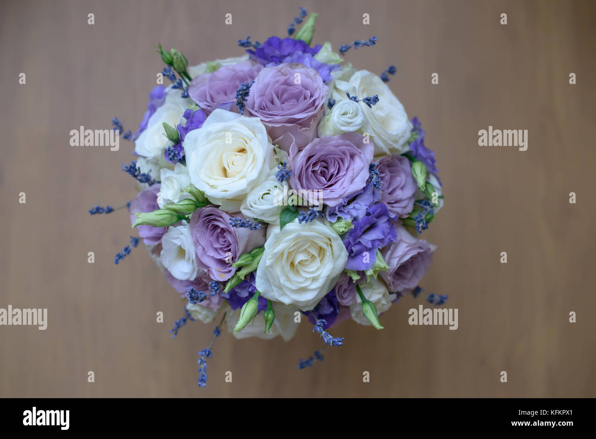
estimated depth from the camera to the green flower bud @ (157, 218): 39 centimeters
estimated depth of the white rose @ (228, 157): 40 centimeters
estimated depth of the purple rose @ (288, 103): 41 centimeters
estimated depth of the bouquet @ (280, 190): 39 centimeters
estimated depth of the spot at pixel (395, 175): 43 centimeters
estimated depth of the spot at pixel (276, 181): 39 centimeters
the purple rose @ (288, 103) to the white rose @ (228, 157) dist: 6 centimeters
